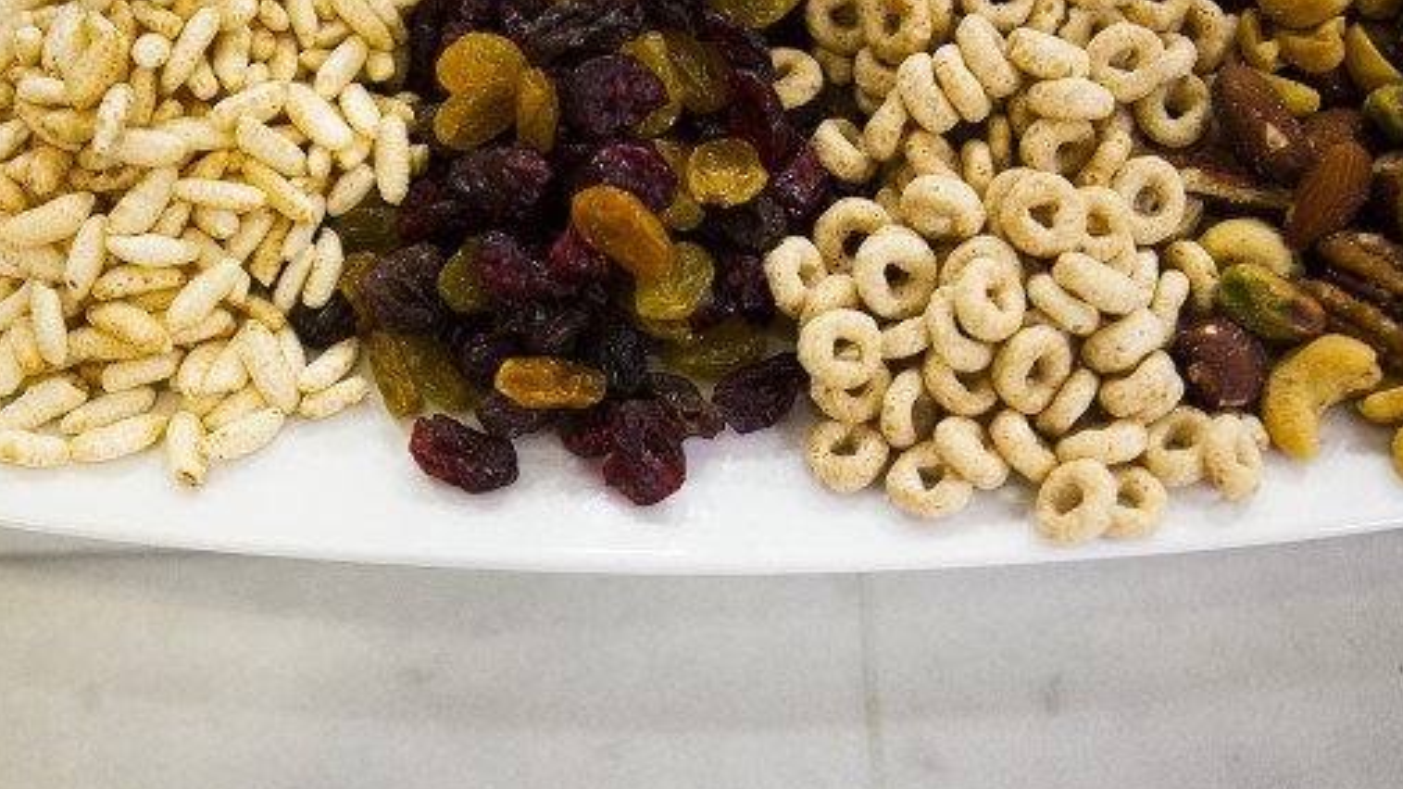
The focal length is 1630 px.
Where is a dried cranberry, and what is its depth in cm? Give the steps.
Position in the image: (579, 26)
Opposite edges: (518, 43), (640, 12)
Size in pixels = sqrt((640 - 518)^2 + (43 - 12)^2) = 126 px
True size: about 1.9 cm
Depth = focal length * true size / size in pixels = 1630 * 1.9 / 126 = 24.6 cm
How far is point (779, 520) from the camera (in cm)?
25.3
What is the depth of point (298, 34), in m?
0.260
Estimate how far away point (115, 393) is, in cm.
26.1
